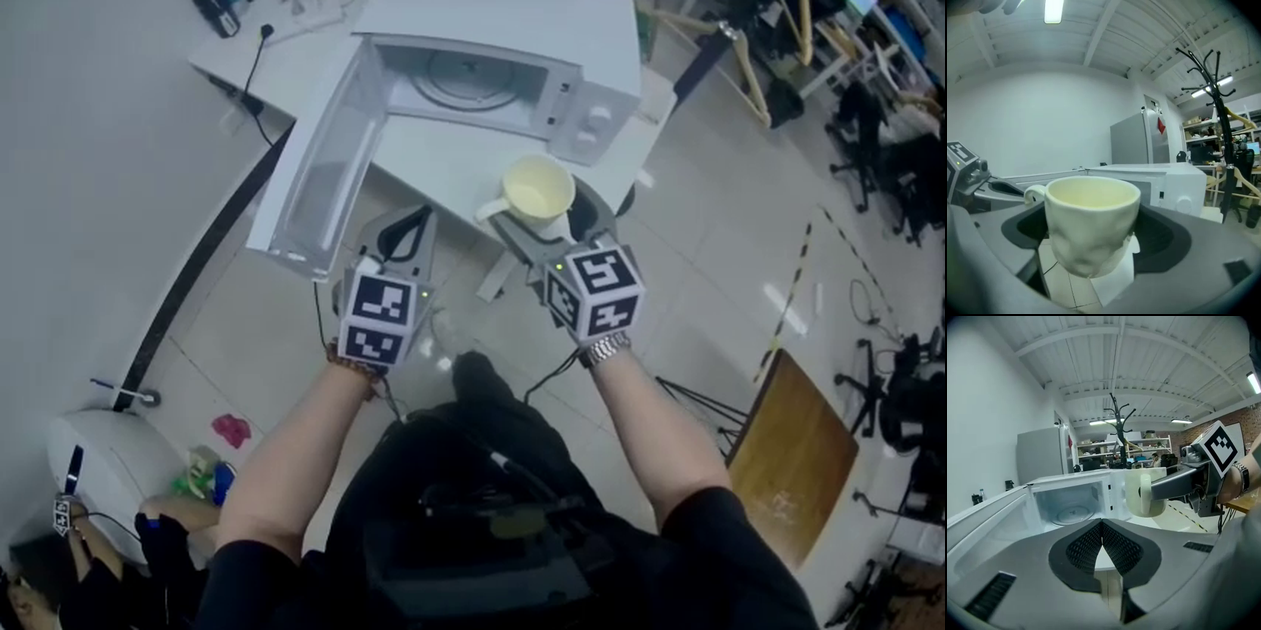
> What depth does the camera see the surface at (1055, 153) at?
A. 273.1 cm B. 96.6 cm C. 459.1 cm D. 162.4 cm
B
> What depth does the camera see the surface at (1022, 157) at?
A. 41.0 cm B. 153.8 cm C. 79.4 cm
C
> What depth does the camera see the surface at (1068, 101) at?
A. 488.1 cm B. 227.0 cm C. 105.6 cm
C
